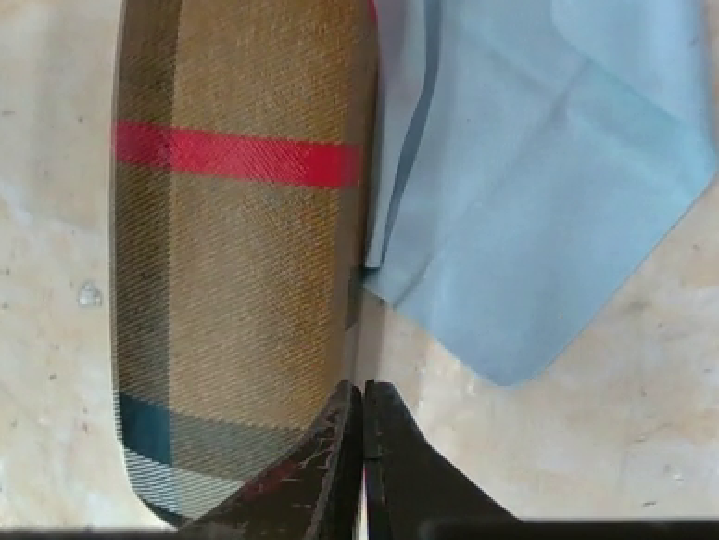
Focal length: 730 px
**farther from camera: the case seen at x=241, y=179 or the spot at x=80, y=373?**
spot at x=80, y=373

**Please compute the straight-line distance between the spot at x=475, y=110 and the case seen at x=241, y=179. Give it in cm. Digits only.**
6.0

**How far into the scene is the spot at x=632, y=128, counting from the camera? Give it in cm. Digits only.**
16.6

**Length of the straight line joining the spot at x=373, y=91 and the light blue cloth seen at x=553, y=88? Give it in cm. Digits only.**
4.3

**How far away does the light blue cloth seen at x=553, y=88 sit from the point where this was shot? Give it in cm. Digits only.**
17.1

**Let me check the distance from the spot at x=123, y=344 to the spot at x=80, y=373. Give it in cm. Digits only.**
6.6

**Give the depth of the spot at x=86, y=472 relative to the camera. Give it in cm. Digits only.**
24.6

